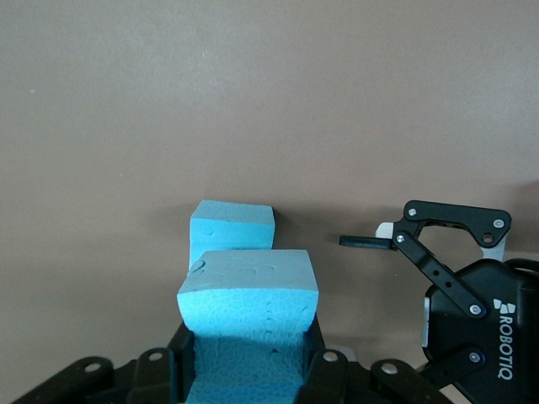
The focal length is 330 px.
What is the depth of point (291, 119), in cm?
26.5
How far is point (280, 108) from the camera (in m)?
0.26
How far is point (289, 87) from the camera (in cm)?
25.9
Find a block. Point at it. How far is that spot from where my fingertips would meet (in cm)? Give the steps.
Where the fingertips would meet: pixel (251, 329), depth: about 16.4 cm
Block: pixel (221, 225), depth: about 22.3 cm
Forward = object depth - fingertip depth = 22.3 - 16.4 = 5.9 cm
Right of the fingertips: about -2.4 cm
Down from the fingertips: about -4.9 cm
Distance = sqrt(forward^2 + right^2 + down^2) = sqrt(5.9^2 + (-2.4)^2 + (-4.9)^2) = 8.0 cm
